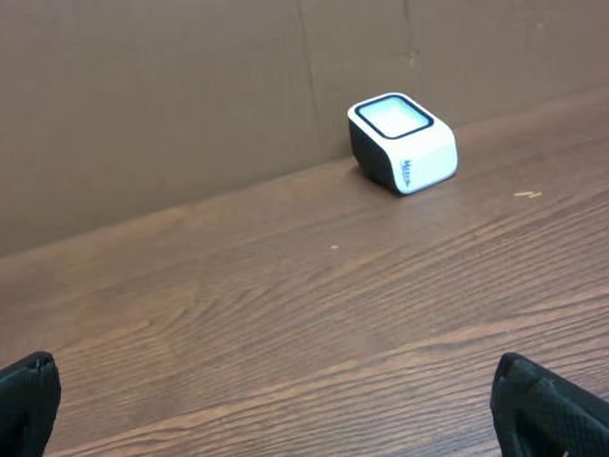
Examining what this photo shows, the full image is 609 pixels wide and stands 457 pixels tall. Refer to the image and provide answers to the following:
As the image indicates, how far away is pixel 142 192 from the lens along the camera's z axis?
2.000 ft

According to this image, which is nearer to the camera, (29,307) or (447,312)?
(447,312)

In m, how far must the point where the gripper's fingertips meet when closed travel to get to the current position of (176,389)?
0.25

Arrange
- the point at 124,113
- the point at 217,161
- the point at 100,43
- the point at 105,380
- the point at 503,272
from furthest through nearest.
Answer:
the point at 217,161
the point at 124,113
the point at 100,43
the point at 503,272
the point at 105,380

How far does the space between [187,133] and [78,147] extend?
15.7 centimetres

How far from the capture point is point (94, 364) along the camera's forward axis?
0.35 m

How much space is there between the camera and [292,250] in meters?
0.45

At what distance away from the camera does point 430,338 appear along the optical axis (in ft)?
1.03

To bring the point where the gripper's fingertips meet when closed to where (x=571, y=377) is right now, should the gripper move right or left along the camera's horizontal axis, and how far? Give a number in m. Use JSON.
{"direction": "right", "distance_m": 0.174}

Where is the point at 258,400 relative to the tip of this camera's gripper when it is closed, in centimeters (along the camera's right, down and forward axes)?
(-2.4, 8.8, 19.6)

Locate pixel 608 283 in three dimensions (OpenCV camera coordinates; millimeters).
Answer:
(228, 42, 329)

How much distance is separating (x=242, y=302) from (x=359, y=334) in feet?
0.39

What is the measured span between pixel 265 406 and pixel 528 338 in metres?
0.19

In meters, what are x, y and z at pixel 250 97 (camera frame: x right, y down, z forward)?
(-0.077, -0.185, 0.577)

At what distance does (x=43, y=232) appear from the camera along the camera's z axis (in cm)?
61.0

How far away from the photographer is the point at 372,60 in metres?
0.59

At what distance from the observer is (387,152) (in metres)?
0.48

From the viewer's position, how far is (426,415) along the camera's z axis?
10.29 inches

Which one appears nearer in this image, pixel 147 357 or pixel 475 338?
pixel 475 338

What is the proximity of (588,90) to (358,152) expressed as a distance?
0.41m

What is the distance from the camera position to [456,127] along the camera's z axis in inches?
25.77

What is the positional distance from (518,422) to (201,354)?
0.956 ft

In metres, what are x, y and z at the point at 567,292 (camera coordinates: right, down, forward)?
(0.199, 0.049, 0.328)

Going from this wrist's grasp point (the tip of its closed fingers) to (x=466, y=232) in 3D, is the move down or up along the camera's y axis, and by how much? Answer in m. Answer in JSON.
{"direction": "up", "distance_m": 0.030}

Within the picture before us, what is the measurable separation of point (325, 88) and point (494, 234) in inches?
12.41

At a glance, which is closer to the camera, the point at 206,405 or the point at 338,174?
the point at 206,405

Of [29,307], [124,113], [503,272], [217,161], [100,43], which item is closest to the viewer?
[503,272]
